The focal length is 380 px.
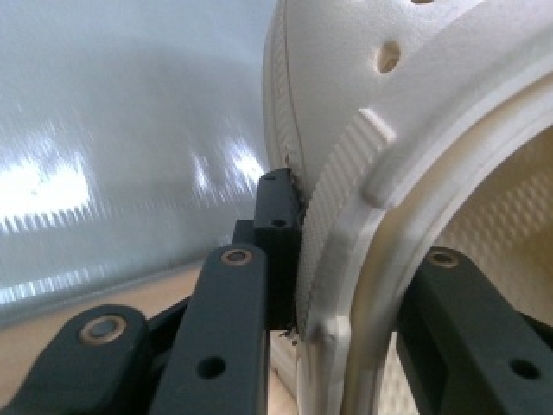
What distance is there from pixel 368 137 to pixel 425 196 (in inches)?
0.58

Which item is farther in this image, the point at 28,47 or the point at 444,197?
the point at 28,47

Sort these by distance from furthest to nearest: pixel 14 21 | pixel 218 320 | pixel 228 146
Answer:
1. pixel 228 146
2. pixel 14 21
3. pixel 218 320

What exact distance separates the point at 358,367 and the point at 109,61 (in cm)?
37.2

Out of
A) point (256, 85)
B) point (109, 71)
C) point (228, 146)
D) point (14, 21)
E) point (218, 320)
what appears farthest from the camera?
point (256, 85)

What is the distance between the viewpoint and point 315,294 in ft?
0.24

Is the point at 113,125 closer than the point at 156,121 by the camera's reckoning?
Yes

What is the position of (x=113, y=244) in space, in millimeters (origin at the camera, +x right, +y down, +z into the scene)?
(-135, 31, 316)

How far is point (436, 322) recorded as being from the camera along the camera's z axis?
62 mm

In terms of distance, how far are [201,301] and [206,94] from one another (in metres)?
0.41

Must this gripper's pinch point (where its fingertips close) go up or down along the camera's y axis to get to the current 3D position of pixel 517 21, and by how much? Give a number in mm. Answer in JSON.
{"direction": "up", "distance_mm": 31}

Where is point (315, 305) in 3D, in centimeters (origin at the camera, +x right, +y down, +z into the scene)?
(0.8, 1.9, 7.5)

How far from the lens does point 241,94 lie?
0.48 m

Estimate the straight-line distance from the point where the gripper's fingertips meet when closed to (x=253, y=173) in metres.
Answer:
0.35

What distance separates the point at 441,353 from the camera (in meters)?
0.06

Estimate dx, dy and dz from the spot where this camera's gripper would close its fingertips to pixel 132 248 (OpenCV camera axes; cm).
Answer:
(-13.8, 3.3, 21.5)

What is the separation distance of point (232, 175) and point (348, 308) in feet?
1.21

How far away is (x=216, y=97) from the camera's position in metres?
0.45

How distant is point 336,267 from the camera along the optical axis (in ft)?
0.23

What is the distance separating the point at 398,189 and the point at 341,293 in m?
0.02

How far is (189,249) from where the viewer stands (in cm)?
36.6

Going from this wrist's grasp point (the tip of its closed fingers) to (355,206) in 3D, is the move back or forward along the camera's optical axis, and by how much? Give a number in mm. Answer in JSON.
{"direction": "back", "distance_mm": 44}

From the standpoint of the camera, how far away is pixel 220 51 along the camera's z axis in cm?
47.3

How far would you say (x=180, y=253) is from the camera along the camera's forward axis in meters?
0.36

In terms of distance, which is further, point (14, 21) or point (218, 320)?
point (14, 21)

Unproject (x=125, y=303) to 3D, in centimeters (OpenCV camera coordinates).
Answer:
(-12.3, 7.8, 31.1)

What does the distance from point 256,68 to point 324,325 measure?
0.49 metres
